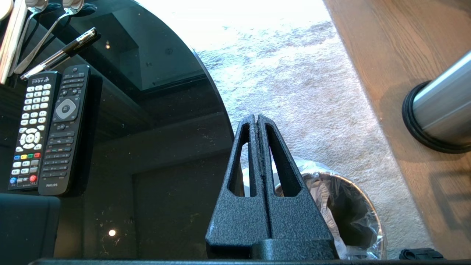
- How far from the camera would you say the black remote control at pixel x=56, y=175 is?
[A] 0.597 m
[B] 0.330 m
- B
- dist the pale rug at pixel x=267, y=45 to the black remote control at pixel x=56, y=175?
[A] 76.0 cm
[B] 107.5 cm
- A
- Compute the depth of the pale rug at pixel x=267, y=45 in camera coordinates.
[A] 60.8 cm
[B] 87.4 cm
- B
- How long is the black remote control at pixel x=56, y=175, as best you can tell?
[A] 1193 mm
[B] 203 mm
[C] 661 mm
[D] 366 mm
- B
